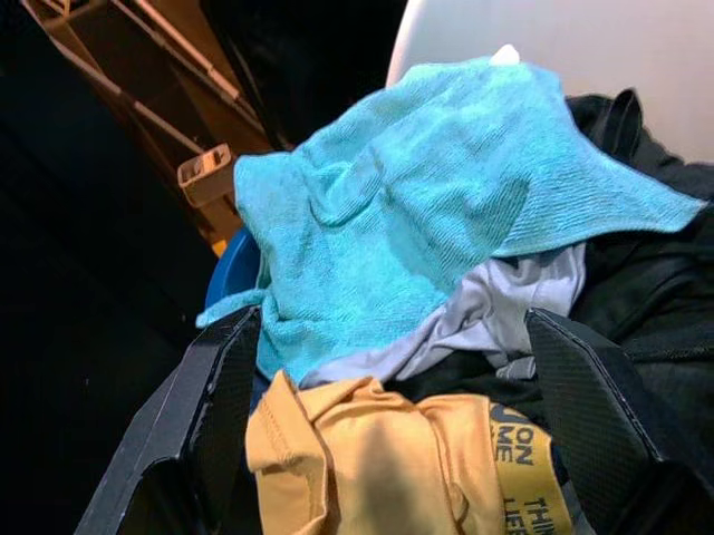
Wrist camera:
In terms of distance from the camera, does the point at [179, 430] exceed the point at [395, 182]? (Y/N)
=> N.
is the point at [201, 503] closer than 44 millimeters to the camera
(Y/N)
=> N.
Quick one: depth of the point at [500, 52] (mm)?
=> 340 millimeters.
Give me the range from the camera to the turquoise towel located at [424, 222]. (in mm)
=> 280 millimeters.
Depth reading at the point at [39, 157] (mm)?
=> 427 millimeters.
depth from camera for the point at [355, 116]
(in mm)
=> 346 millimeters.
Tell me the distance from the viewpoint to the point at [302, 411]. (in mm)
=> 194 millimeters.
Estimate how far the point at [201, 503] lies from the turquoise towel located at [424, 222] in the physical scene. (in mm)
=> 228 millimeters.
